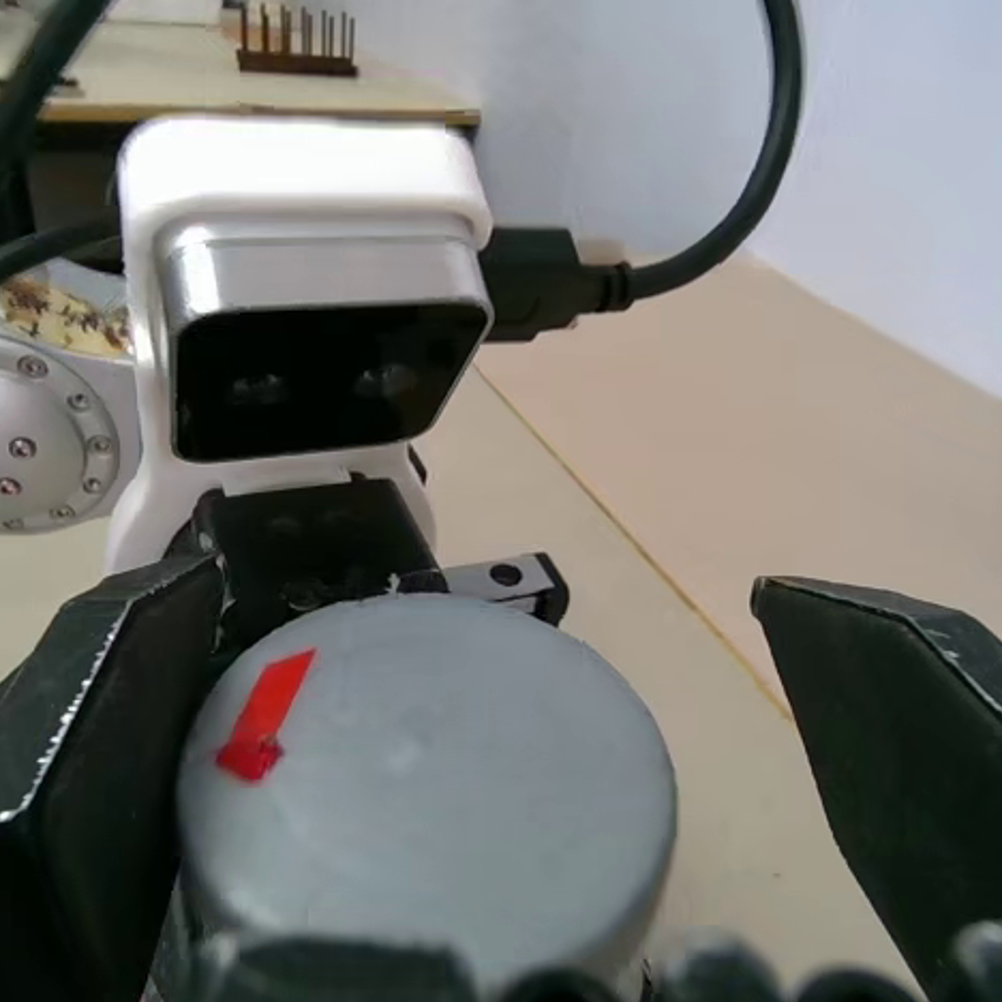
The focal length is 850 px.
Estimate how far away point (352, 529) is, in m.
0.145
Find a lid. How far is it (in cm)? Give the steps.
Location: (429, 754)
Edges: (188, 735), (675, 837)
Size in pixels = sqrt((675 - 188)^2 + (837 - 735)^2) = 498 px
True size: about 4.7 cm
Depth = focal length * true size / size in pixels = 850 * 4.7 / 498 = 8.0 cm
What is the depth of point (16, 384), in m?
0.194
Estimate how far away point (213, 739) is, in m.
0.082
